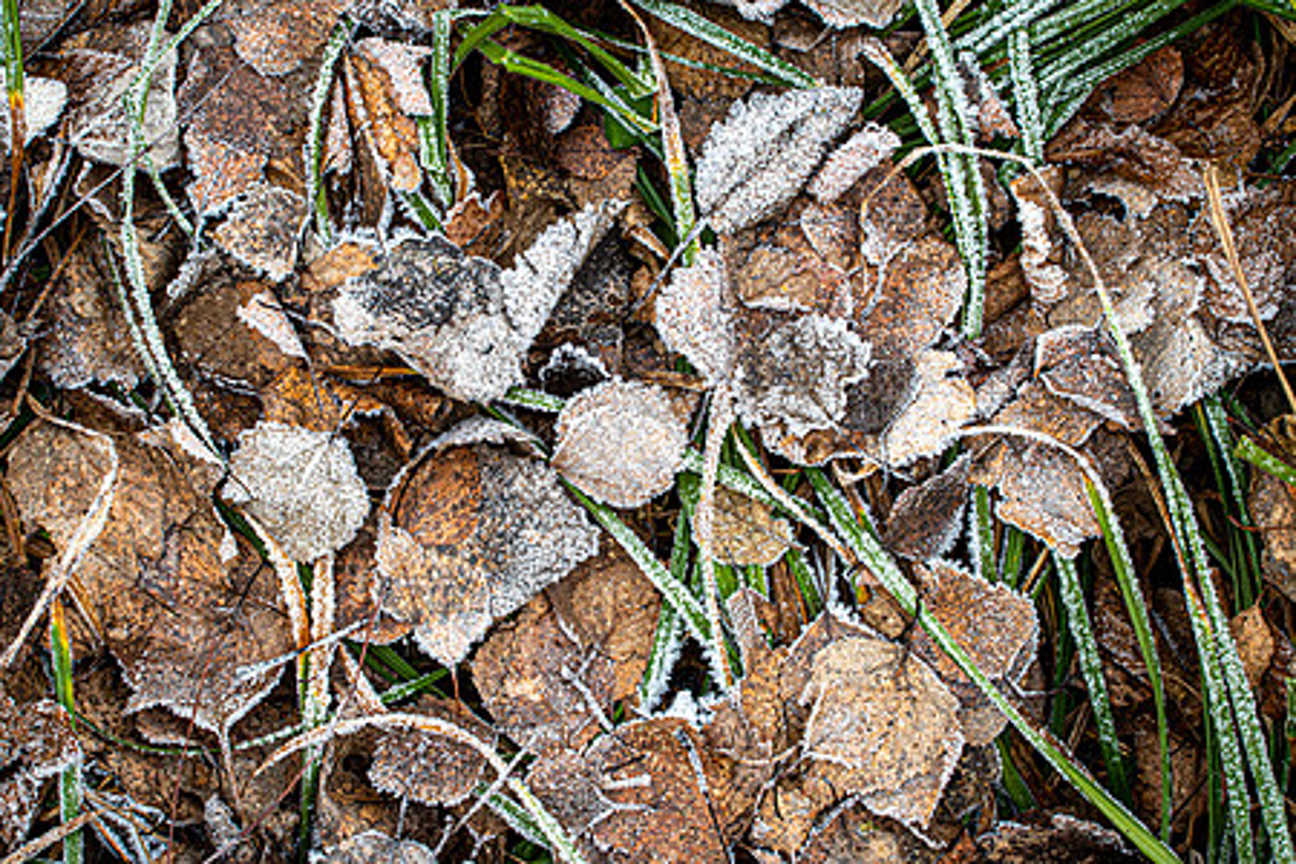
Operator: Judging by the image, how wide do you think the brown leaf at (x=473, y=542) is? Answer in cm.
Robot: Something like 5.2 centimetres.
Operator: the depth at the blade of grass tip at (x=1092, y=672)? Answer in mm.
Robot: Maybe 295 millimetres.
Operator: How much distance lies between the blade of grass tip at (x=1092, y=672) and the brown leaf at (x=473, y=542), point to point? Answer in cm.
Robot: Around 16.3 centimetres.
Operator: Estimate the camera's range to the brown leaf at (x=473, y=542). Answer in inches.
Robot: Roughly 11.0 inches.
